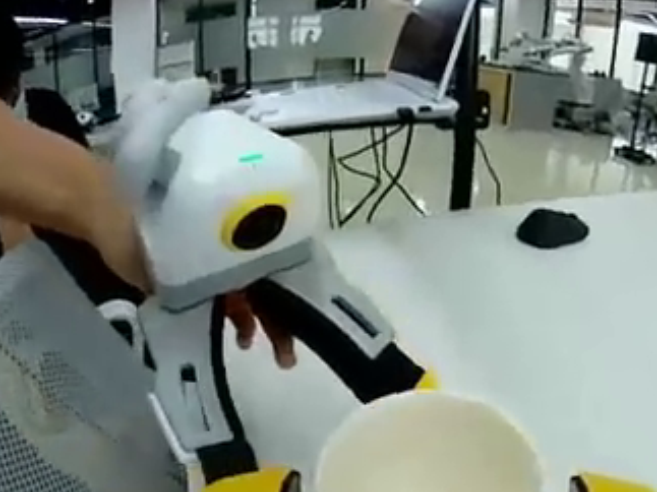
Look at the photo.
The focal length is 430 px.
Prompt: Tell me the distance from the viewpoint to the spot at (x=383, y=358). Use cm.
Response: 19.6 cm

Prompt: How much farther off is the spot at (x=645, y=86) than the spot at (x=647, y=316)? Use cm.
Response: 325.5 cm

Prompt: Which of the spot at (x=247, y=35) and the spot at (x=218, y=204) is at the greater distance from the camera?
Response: the spot at (x=247, y=35)

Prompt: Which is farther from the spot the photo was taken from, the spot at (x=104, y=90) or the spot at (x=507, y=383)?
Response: the spot at (x=104, y=90)

